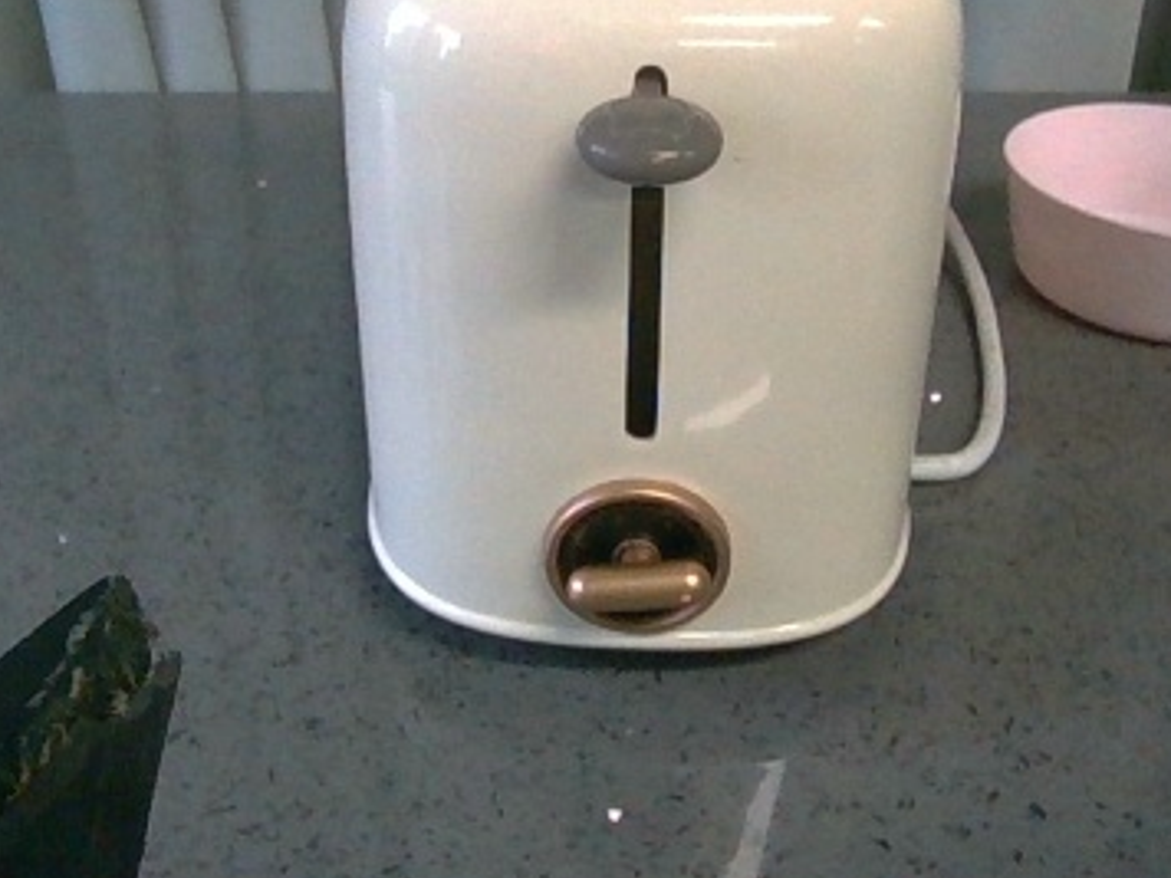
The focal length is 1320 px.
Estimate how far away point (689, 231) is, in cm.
24.4
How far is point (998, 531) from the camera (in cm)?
34.7
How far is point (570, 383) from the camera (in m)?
0.260
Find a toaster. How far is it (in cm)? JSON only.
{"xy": [656, 139], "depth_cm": 21.5}
